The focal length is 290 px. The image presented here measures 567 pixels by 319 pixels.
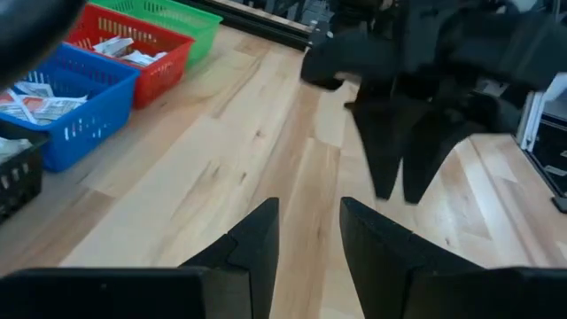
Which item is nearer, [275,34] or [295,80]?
[295,80]

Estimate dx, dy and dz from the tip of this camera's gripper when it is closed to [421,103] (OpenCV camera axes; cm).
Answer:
(8.5, -6.0, 9.0)

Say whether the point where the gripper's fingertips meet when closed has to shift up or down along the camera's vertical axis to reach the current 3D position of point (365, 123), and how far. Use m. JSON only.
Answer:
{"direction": "up", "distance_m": 0.049}

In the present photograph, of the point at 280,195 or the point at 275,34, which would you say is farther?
the point at 275,34

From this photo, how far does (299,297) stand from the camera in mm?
209

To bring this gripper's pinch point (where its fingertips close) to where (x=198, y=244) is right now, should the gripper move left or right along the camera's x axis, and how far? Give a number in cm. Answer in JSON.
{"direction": "left", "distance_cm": 7.7}

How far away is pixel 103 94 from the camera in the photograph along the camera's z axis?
0.771ft

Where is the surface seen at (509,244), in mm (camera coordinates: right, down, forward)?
(243, 88, 307)

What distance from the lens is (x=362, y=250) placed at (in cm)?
8.3

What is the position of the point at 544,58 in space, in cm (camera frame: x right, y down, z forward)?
(14.8, -6.0, 16.3)

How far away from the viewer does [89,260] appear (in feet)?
0.630

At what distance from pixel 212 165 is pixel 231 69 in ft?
0.733

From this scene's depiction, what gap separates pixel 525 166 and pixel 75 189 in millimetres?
599

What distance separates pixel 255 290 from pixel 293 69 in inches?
19.27

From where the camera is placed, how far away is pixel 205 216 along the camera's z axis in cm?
24.0

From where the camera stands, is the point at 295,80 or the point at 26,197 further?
the point at 295,80

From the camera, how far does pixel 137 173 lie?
0.256m

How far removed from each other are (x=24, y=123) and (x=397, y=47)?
24.9 cm

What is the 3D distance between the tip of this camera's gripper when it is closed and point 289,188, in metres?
0.179

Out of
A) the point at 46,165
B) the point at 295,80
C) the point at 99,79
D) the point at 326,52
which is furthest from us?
the point at 295,80

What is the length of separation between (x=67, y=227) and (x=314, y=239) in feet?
0.621

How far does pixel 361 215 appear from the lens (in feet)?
0.288

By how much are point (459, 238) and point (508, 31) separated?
0.210 m

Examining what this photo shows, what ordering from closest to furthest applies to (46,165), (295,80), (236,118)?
(46,165), (236,118), (295,80)

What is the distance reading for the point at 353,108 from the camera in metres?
0.221

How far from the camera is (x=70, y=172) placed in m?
0.239

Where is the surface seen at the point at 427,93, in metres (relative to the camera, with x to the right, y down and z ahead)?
(0.101, -0.049, 0.204)
